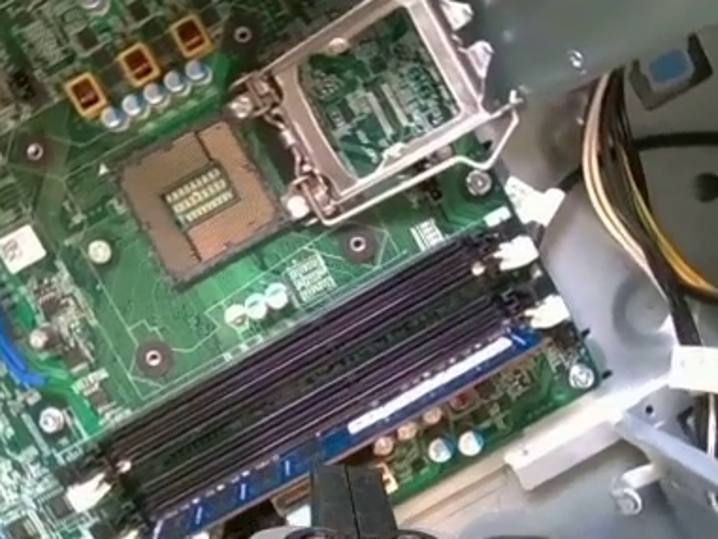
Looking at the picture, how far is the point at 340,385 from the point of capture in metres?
0.236

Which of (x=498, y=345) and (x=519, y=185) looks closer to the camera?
(x=498, y=345)

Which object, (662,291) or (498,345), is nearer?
(498,345)

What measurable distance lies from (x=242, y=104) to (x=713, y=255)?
0.168 metres

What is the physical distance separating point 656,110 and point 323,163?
0.116 meters

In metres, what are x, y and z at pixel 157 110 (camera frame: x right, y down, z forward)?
(-0.064, -0.050, 0.231)

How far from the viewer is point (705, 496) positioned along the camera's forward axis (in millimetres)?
230

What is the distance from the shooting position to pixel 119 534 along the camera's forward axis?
22.0 centimetres

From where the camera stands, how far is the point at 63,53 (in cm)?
22.7

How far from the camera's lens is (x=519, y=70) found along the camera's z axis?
206mm

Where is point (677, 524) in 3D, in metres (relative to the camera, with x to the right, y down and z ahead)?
(0.113, 0.091, 0.272)

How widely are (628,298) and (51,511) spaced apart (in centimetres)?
20.6

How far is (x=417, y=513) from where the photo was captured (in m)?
0.254

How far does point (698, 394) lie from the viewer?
0.252 meters

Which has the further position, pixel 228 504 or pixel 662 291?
pixel 662 291

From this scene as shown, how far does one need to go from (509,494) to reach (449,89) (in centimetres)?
14.3

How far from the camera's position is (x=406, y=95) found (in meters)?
0.240

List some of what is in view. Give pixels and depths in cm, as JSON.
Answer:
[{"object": "green motherboard", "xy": [66, 279], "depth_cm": 23.1}, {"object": "ram", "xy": [434, 387], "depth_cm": 22.3}, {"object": "CPU socket", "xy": [193, 195], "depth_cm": 23.3}]
